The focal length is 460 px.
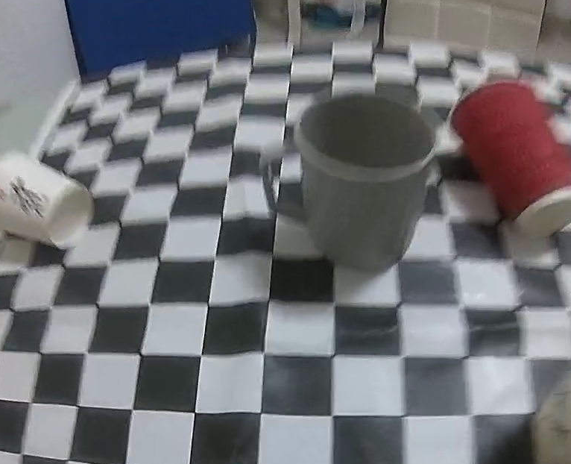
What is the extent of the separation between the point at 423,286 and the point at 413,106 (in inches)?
4.97

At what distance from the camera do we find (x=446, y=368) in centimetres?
27.5

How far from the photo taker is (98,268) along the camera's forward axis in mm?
352

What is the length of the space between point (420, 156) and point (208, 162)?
20.4 cm

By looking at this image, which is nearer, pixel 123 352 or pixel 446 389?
pixel 446 389

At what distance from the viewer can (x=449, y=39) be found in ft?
3.51

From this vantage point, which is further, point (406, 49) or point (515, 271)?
point (406, 49)

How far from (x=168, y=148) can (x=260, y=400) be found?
264 mm

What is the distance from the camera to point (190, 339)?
305 millimetres

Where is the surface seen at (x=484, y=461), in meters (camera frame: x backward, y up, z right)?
(-0.235, -0.134, 0.123)

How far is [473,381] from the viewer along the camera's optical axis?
0.27m

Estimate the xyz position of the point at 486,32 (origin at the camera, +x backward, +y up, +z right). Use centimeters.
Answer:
(-103.1, 54.8, 49.3)

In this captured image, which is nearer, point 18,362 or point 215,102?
point 18,362

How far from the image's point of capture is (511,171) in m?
0.31

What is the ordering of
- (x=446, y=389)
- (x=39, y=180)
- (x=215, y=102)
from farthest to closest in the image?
(x=215, y=102) > (x=39, y=180) > (x=446, y=389)

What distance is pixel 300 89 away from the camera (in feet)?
1.54

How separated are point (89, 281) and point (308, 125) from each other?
207mm

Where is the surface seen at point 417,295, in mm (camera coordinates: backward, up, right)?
(-310, -42, 92)

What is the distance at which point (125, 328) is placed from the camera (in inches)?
12.40

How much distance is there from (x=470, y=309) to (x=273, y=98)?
287 millimetres

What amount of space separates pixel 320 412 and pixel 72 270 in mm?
235

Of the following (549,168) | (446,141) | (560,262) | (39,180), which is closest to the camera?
(549,168)

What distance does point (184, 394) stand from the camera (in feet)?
0.92
